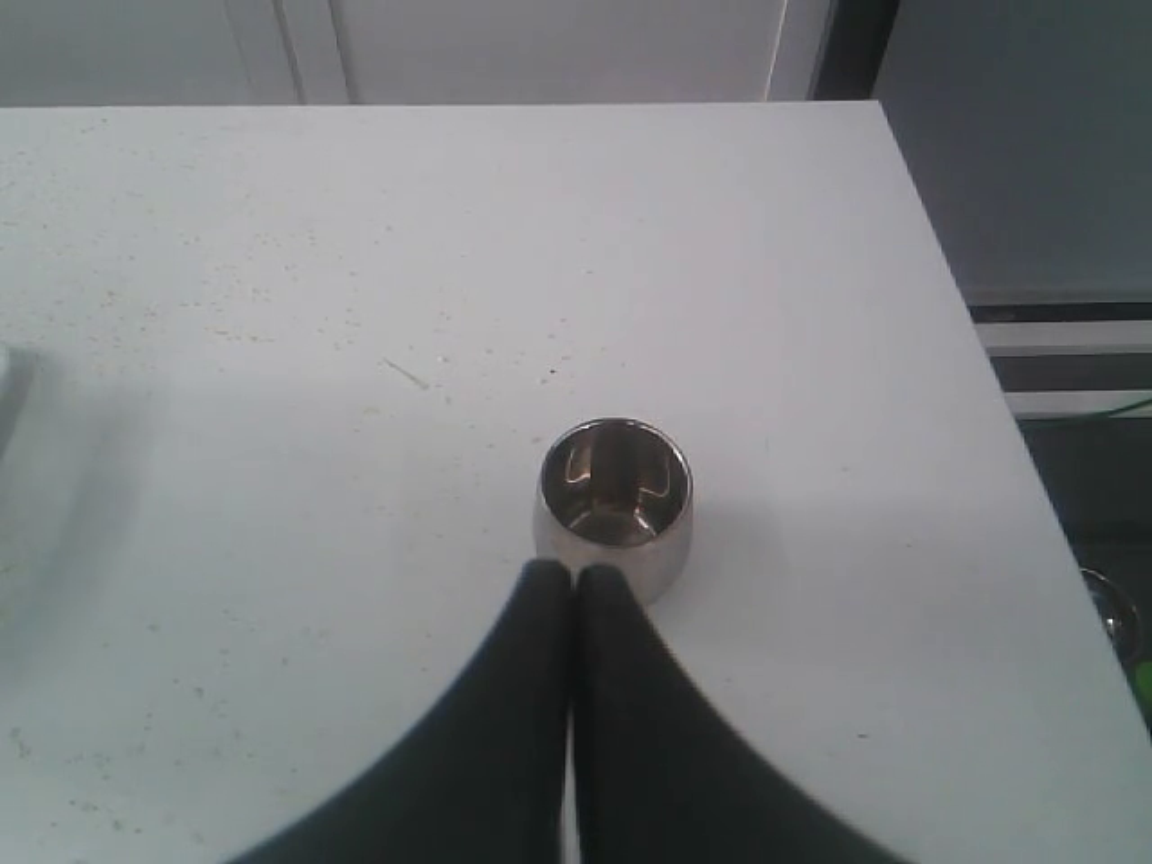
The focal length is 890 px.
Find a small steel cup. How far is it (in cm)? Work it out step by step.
Position in the image: (614, 495)
Edges: (542, 468), (690, 534)
Apparent size = √((690 - 542)² + (534 - 468)²) = 162 px
Physical size ≈ 7.2 cm
Distance from the camera = focal length · physical size / apparent size = 890 · 7.2 / 162 = 39.6 cm
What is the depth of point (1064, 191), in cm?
98.9
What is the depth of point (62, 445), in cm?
48.9
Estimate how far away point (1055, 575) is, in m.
0.44
